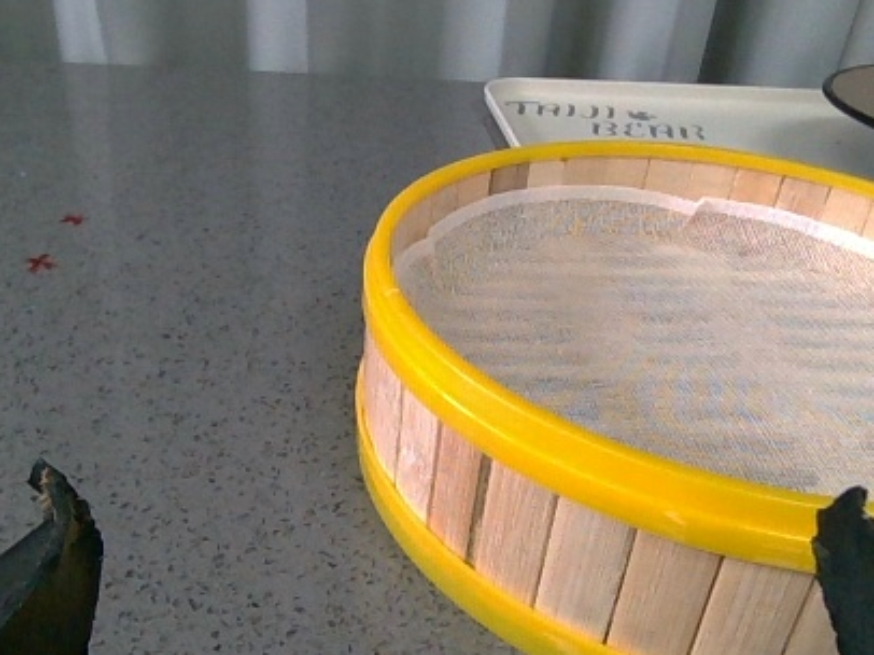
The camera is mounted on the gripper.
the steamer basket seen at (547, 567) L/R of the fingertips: Right.
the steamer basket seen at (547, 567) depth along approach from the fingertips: 0.070 metres.
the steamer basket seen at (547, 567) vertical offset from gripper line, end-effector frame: Down: 0.073 metres.
